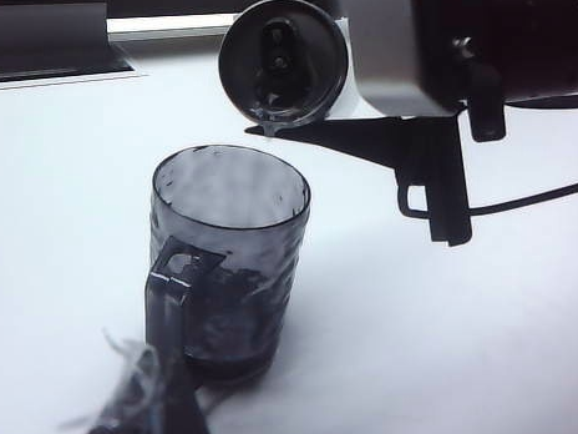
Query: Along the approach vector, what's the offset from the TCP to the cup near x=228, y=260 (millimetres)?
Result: 125 millimetres
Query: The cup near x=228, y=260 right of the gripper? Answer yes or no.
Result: Yes
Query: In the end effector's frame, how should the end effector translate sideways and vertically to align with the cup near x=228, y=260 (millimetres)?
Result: 14 millimetres to the right, then 81 millimetres down
